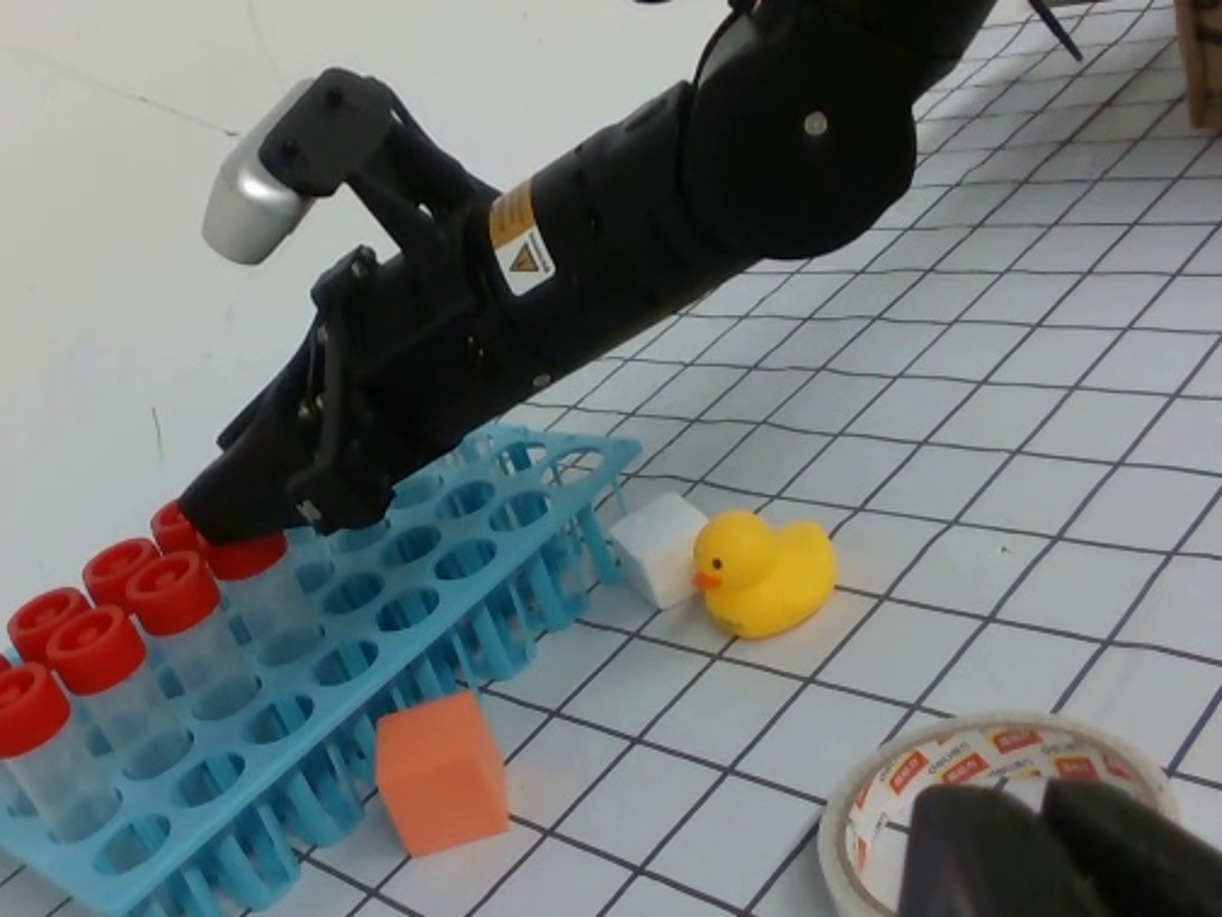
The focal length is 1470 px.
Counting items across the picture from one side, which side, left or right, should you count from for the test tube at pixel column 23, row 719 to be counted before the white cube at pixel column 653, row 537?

Left.

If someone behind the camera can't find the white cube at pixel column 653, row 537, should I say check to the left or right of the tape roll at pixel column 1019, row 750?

Left.

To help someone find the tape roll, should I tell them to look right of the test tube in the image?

Yes.

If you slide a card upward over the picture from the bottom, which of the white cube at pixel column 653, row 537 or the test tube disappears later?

The white cube.

